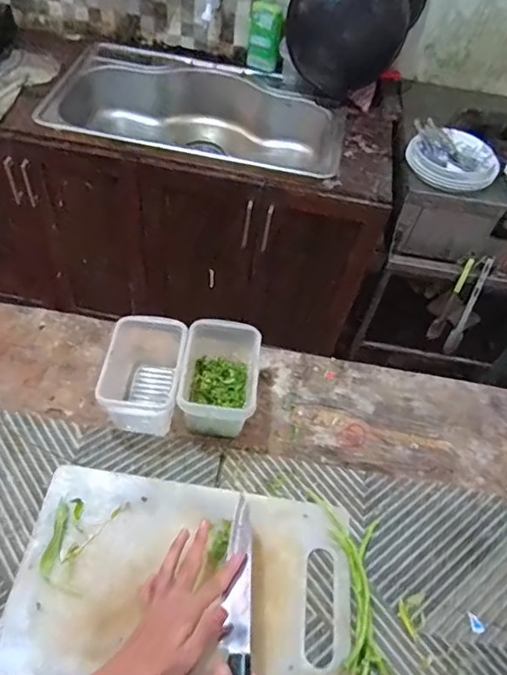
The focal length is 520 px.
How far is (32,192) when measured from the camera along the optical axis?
148.5 centimetres

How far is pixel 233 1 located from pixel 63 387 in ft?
4.532

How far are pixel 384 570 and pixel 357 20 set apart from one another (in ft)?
4.389

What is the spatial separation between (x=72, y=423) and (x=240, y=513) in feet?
0.961

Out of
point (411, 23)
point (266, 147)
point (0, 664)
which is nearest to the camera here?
point (0, 664)

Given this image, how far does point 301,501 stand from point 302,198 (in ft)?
2.907

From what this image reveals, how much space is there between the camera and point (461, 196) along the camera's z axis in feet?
4.421

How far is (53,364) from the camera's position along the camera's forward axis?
0.800 metres

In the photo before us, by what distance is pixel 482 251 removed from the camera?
1397 mm

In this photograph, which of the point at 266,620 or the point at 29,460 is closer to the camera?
the point at 266,620

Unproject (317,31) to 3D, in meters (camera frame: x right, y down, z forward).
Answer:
(0.174, -0.836, 1.461)

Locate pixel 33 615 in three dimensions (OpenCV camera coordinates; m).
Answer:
(-0.254, 0.322, 0.568)

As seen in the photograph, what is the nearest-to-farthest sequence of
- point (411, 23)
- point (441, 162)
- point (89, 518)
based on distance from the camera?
point (89, 518) → point (441, 162) → point (411, 23)

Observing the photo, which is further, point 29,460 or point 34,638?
point 29,460

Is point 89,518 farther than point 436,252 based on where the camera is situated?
No

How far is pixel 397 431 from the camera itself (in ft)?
2.607

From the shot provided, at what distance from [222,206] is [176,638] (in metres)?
1.138

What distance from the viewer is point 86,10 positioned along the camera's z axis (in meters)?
1.660

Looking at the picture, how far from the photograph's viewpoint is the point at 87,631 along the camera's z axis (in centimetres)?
56.9

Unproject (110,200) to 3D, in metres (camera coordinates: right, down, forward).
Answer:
(-0.420, -0.398, 1.501)

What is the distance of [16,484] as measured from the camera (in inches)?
26.40

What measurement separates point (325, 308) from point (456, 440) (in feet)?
2.655

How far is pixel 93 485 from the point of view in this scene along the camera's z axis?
67.1 cm
